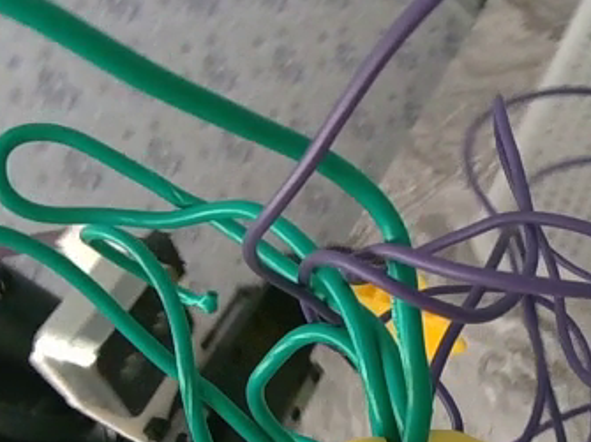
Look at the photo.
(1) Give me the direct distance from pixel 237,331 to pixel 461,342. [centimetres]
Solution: 32.0 cm
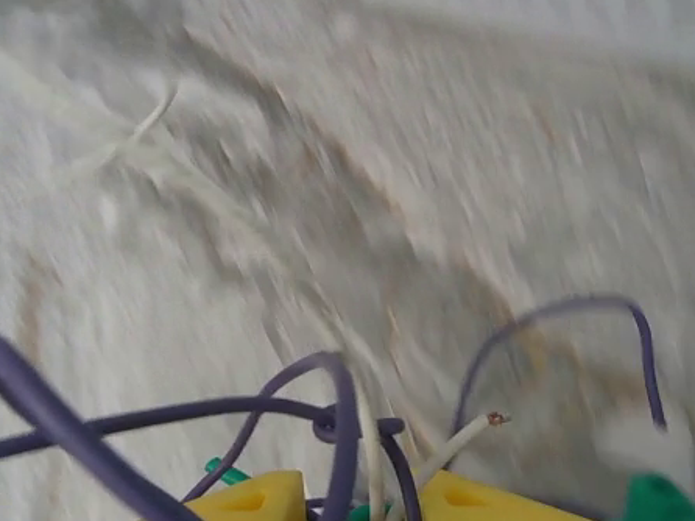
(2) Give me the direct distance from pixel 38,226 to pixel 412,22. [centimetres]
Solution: 17.0 cm
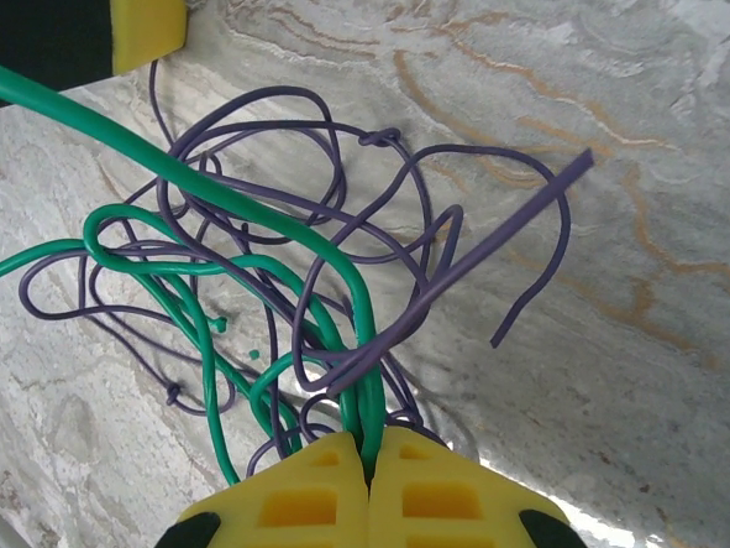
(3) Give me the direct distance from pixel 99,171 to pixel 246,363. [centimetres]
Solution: 10.6 cm
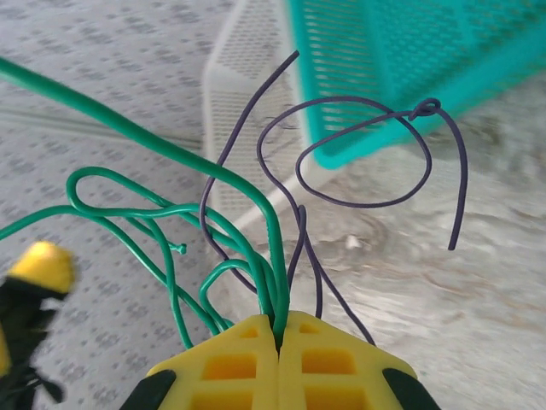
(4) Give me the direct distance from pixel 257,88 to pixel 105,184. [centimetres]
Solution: 48.0 cm
